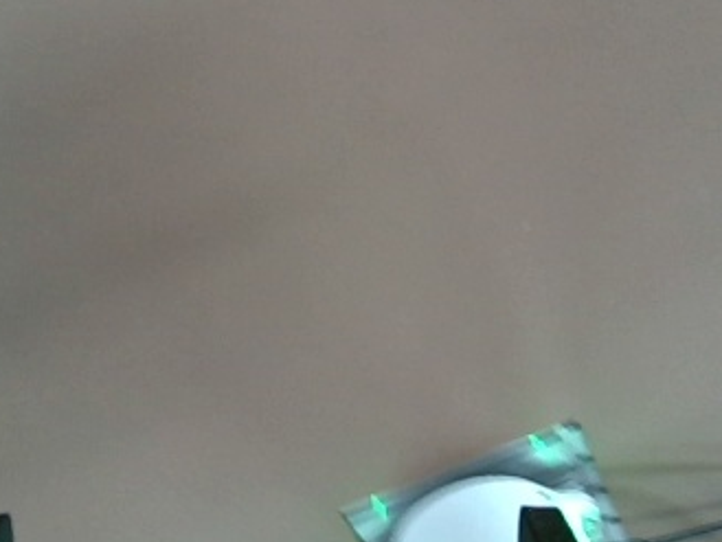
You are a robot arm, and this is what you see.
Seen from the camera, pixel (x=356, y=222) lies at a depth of 54.0 centimetres.
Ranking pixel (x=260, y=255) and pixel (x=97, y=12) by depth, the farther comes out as pixel (x=260, y=255).
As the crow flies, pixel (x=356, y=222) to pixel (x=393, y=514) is 26.8 centimetres.
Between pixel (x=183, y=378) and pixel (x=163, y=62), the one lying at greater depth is pixel (x=183, y=378).
